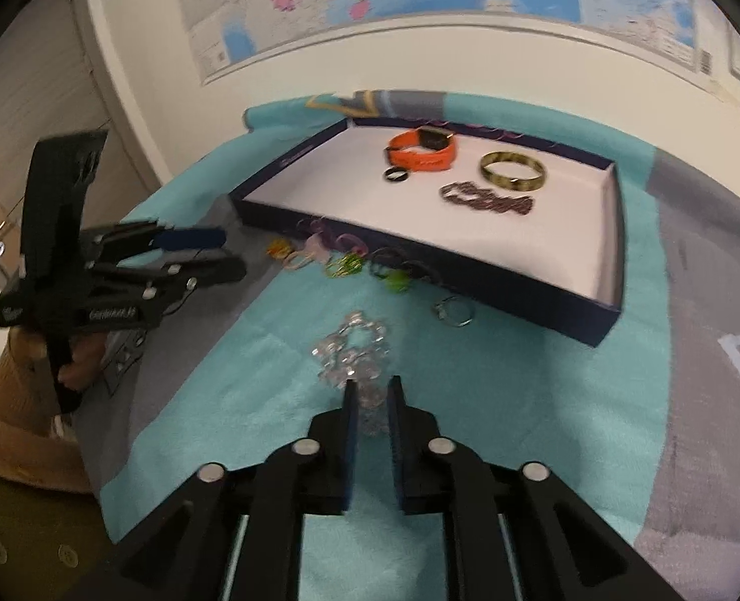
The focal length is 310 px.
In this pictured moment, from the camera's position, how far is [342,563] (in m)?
0.090

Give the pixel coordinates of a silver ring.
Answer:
(453, 312)

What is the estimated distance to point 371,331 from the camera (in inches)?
6.40

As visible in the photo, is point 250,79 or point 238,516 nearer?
point 238,516

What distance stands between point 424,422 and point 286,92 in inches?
23.00

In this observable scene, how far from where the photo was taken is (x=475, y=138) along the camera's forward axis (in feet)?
0.853

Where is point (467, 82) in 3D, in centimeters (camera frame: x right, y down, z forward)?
(11.6, -26.3, 28.9)

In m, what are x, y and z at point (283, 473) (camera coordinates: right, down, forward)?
(-0.021, 0.041, 0.063)

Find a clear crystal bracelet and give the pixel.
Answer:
(353,349)

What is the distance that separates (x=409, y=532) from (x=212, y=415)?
0.118 meters

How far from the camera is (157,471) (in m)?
0.123

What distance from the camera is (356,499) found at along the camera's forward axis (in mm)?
109

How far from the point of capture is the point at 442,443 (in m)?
0.074

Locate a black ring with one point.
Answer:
(398, 175)

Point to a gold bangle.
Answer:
(513, 176)

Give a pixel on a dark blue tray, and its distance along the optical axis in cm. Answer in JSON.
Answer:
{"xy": [519, 296], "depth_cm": 13.8}

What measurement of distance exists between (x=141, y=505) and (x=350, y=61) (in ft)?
1.750

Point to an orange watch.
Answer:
(421, 152)

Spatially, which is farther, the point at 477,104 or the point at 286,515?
the point at 477,104

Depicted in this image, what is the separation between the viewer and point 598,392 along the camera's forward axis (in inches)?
4.46

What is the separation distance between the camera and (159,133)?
0.891 meters

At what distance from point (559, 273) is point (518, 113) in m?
0.225

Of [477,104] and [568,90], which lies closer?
[568,90]
